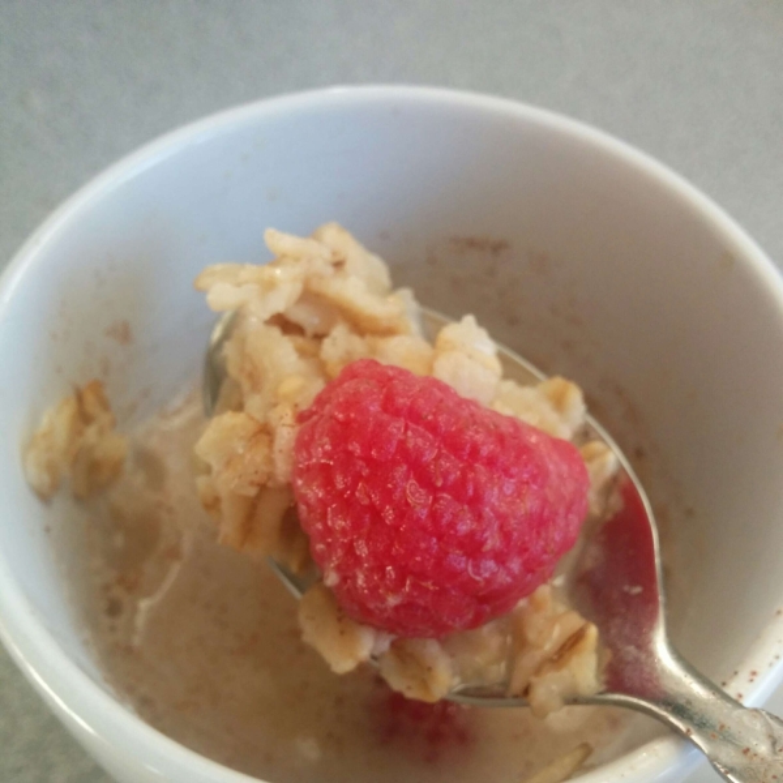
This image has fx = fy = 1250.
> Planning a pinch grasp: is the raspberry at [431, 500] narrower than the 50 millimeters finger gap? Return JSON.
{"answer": true}
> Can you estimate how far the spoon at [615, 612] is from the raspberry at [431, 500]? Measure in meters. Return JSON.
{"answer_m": 0.027}
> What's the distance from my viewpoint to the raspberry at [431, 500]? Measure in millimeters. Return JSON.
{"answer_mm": 96}
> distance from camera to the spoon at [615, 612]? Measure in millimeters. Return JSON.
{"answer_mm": 114}
